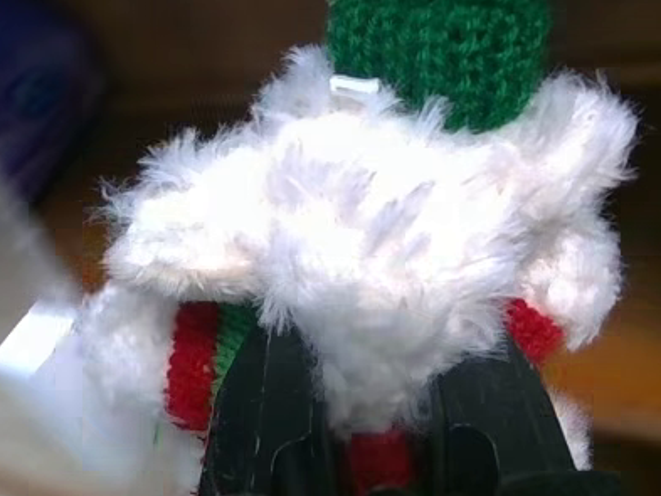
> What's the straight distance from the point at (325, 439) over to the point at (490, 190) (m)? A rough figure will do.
~0.04m
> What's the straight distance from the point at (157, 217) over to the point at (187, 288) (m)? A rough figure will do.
~0.01m
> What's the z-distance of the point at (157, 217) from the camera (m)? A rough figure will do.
~0.09m
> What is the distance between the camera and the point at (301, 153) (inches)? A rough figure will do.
~3in
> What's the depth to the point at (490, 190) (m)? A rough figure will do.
~0.08m
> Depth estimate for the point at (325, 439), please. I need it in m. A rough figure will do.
~0.07m
